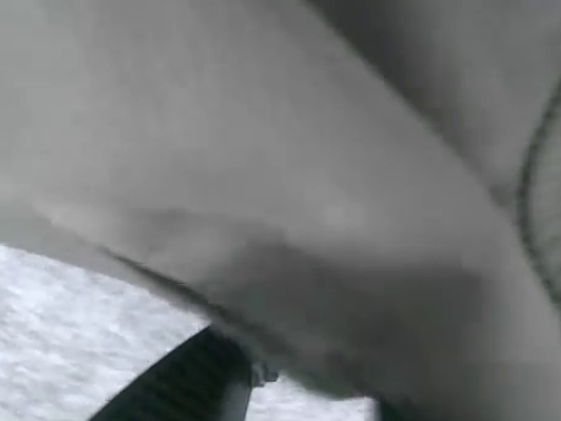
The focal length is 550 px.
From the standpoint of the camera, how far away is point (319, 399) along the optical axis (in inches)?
5.58

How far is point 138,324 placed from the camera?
0.446ft

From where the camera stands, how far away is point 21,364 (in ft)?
0.533

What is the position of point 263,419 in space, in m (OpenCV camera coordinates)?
(-0.005, 0.059, 0.155)

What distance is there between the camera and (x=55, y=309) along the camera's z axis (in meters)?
0.139

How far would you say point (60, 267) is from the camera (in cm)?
12.5

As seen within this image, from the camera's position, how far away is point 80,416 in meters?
0.179

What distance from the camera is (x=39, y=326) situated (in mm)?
146

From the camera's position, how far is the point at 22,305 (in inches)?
5.53

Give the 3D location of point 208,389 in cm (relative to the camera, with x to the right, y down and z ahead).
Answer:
(-1.3, 3.3, 10.0)

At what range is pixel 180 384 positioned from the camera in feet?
0.331

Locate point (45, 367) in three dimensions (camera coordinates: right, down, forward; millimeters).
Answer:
(-66, 45, 161)
